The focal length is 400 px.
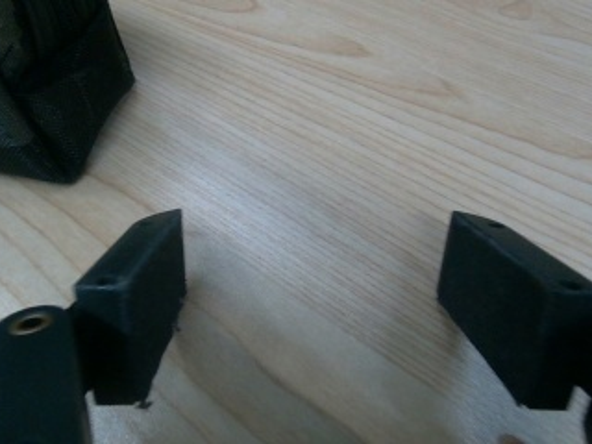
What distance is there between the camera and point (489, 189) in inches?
4.82

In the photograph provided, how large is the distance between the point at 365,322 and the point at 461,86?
0.093m

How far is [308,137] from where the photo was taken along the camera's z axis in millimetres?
129

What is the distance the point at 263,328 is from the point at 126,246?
1.70 inches

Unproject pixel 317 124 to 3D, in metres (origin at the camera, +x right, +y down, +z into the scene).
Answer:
(0.007, -0.032, 0.132)

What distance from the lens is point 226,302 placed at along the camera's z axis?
0.336ft

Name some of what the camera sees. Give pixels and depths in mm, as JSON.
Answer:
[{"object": "pouch", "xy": [2, 82], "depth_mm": 82}]

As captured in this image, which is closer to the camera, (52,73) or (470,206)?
(52,73)

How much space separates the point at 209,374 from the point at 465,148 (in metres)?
0.101

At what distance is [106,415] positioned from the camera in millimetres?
85

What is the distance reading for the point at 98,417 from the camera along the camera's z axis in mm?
86

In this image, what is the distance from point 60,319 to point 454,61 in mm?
149

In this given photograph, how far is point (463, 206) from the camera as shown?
119 mm

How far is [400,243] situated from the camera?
0.113m

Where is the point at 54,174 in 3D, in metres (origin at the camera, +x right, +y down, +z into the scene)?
(-0.069, -0.014, 0.111)

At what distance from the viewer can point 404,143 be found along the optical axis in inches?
5.11

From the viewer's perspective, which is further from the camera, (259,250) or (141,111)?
(141,111)
